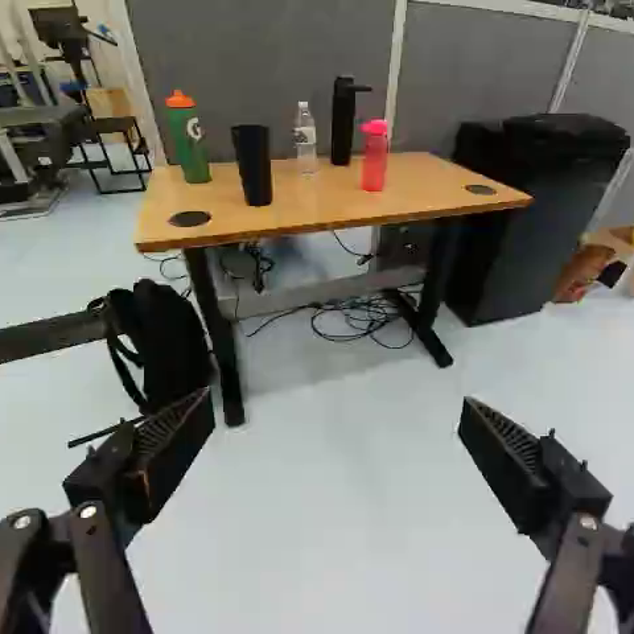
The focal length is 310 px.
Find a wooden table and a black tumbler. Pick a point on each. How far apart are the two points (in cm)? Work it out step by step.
Wooden table: pixel (338, 204), depth ≈ 90.0 cm
Black tumbler: pixel (255, 164), depth ≈ 80.0 cm
Difference in the image plane ≈ 22.2 cm
Depth difference = 90.0 - 80.0 = 10.0 cm
Straight-line distance = sqrt(difference in the image plane^2 + depth difference^2) = sqrt(22.2^2 + 10.0^2) = 24.3 cm
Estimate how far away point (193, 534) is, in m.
0.847
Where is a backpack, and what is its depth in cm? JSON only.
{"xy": [164, 344], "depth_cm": 107.4}
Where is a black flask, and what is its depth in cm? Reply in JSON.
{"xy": [346, 119], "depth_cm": 106.9}
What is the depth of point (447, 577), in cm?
80.4
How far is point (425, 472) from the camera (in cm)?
100.8
